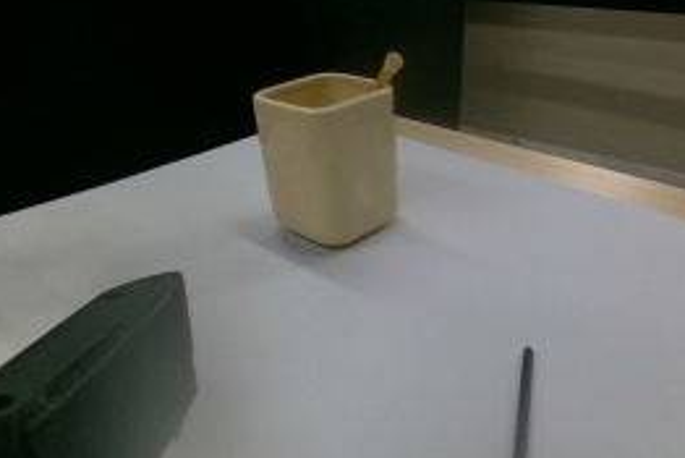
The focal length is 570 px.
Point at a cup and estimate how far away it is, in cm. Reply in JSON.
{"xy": [320, 113], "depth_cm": 37.4}
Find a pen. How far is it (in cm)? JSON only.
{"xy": [529, 354], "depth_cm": 31.6}
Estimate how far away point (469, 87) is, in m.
1.787
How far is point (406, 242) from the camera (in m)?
0.438
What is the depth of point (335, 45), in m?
1.111
